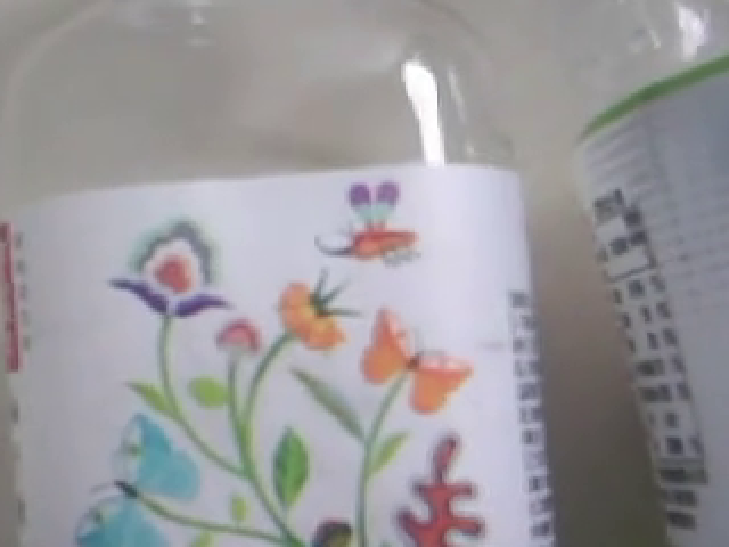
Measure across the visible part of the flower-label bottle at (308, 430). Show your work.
Physical size ≈ 5.8 cm
Opposite edges: (18, 451), (540, 414)
Apparent size = √((540 - 18)² + (451 - 414)²) = 523 px
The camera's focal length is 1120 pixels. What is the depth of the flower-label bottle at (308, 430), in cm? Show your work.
Distance from the camera = focal length × physical size / apparent size = 1120 × 5.8 / 523 = 12.4 cm
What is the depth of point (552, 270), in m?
0.184
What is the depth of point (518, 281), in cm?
12.6
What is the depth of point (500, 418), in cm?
11.9
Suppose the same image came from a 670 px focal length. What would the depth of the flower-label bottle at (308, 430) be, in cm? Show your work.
Distance from the camera = focal length × physical size / apparent size = 670 × 5.8 / 523 = 7.4 cm
